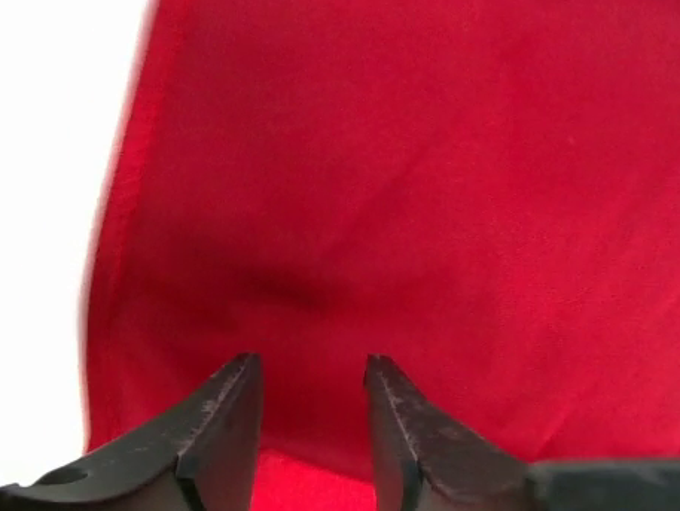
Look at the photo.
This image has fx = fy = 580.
How far off is the spot at (606, 40) from whoever took this picture?
a. 0.342 meters
b. 0.233 meters
c. 0.159 meters
d. 0.109 meters
c
Distance, the spot at (679, 145) to the napkin located at (451, 160)?
a. 0.074 meters
b. 0.047 meters
c. 0.019 meters
d. 0.030 meters
a
How far away from the viewer does the napkin located at (451, 160) sit?
a. 0.331 meters
b. 0.038 meters
c. 0.160 meters
d. 0.078 meters
c
Say the depth of the spot at (252, 0).
a. 0.135 meters
b. 0.077 meters
a
How far away from the viewer does the spot at (98, 310) sit?
a. 0.152 meters
b. 0.219 meters
a
how far apart the spot at (145, 371) and the spot at (357, 373)
a. 0.133 meters
b. 0.282 meters
c. 0.063 meters
d. 0.595 meters
c
